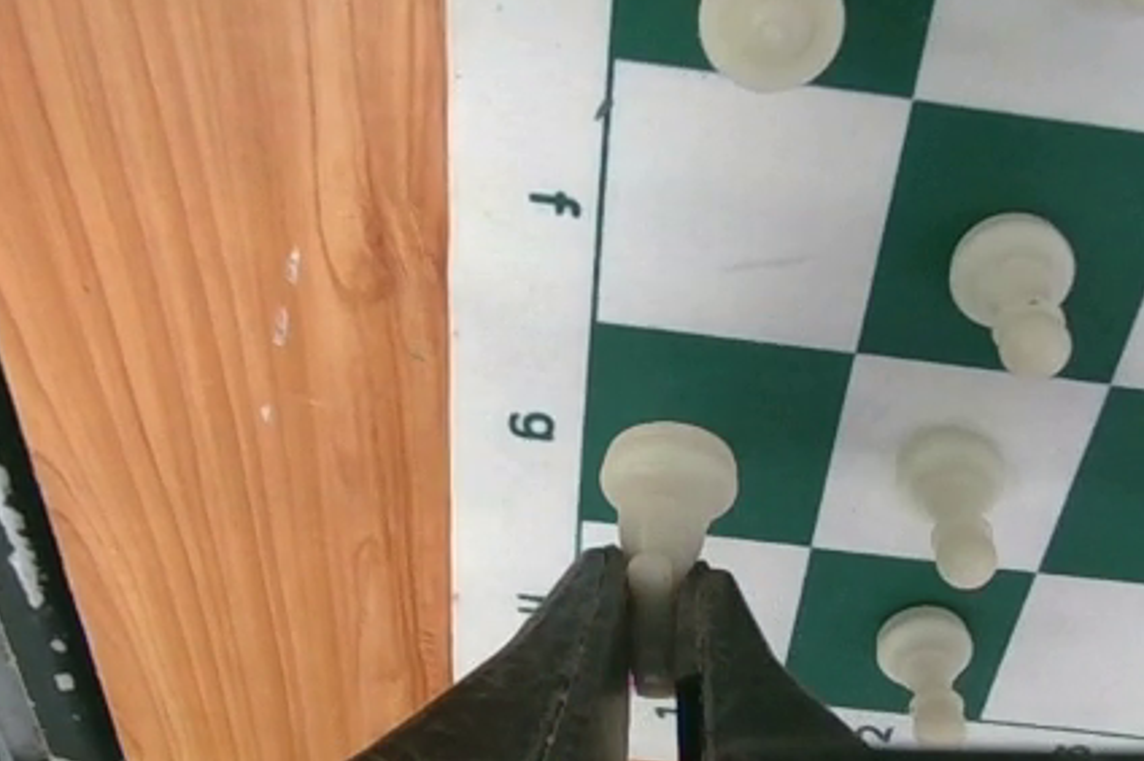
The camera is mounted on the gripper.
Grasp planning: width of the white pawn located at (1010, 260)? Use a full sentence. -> Measured across, the white pawn located at (1010, 260) comes to 1.4 cm.
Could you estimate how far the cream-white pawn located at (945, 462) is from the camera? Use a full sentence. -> From where the picture was taken, the cream-white pawn located at (945, 462) is about 17.1 cm away.
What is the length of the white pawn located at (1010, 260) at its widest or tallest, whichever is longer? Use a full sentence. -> Tip to tip, the white pawn located at (1010, 260) measures about 2.1 cm.
